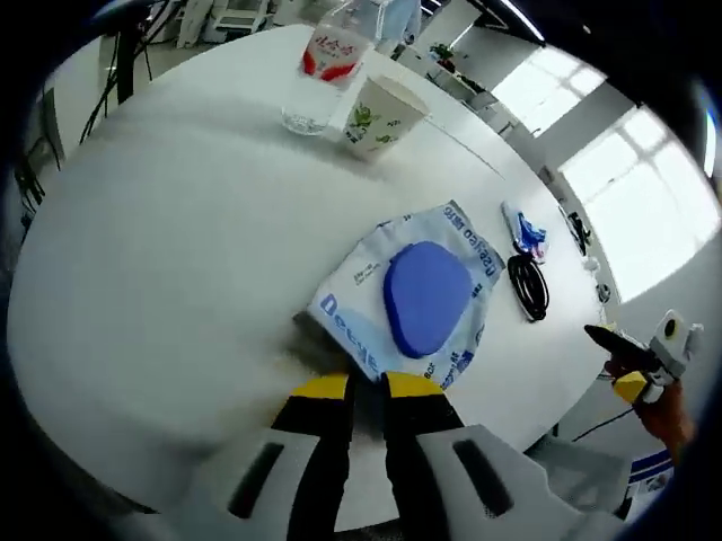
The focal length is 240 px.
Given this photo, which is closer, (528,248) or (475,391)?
(475,391)

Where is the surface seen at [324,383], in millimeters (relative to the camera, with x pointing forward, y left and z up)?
(95, 19, -51)

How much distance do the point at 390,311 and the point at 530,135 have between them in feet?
6.453

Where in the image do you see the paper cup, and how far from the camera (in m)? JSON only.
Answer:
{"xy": [381, 114], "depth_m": 0.179}

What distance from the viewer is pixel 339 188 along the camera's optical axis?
19.7 centimetres

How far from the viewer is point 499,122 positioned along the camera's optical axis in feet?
9.076

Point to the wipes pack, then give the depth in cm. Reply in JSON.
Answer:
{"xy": [415, 295], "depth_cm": 16.0}

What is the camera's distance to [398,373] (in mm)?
103

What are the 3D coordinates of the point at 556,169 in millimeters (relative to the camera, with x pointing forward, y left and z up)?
(2017, -2284, 1194)

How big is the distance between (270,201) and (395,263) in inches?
3.98

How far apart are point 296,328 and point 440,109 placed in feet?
2.148

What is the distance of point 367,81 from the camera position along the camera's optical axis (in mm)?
165

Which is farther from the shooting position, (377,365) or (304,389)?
(377,365)

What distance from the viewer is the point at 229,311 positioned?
4.59 inches

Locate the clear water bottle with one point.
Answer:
(322, 62)

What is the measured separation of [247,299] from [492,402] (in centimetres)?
22.5

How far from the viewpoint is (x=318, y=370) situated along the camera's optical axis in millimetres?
127

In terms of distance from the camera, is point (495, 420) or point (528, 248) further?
point (528, 248)

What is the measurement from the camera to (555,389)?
250 millimetres

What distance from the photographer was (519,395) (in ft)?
0.662
